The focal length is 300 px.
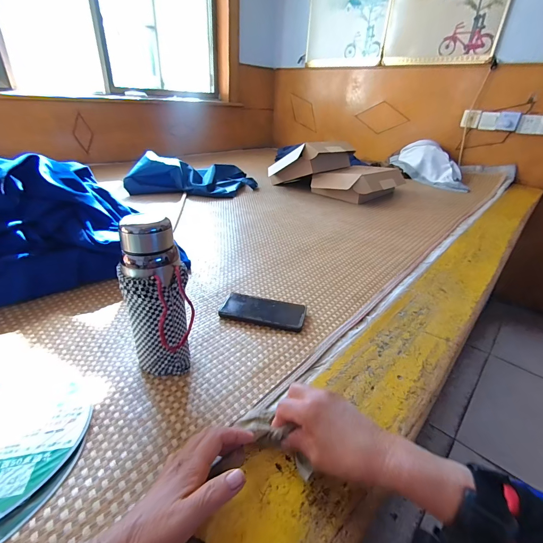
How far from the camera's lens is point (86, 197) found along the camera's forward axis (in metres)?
0.707

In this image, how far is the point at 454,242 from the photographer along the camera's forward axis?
2.978ft

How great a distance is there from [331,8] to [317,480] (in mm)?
2665

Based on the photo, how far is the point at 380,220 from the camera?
114.9 centimetres

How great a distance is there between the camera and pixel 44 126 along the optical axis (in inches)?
61.97

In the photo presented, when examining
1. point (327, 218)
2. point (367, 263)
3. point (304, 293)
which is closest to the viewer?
point (304, 293)

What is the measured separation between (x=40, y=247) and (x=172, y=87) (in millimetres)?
2015

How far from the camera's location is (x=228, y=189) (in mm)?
1334

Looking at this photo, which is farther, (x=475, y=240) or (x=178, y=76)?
(x=178, y=76)

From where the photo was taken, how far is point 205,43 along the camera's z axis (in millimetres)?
2150

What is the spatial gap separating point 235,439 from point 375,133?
224.3 centimetres

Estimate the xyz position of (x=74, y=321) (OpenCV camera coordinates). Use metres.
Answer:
(-0.355, 0.089, 0.549)

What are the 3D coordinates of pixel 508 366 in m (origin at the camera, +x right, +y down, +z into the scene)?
(1.040, 0.419, 1.339)

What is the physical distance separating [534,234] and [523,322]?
55.0 centimetres

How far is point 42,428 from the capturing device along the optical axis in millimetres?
363

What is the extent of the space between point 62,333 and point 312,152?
1.163m

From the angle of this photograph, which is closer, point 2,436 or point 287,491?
point 287,491

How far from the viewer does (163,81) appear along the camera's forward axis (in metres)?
2.096

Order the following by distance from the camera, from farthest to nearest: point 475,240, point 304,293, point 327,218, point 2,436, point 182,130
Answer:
1. point 182,130
2. point 327,218
3. point 475,240
4. point 304,293
5. point 2,436

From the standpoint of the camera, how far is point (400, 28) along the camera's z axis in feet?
6.030

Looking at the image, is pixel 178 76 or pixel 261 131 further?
pixel 261 131

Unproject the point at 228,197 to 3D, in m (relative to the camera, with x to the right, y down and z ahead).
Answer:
(-0.185, -0.317, 1.301)

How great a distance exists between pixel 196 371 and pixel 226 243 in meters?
0.486
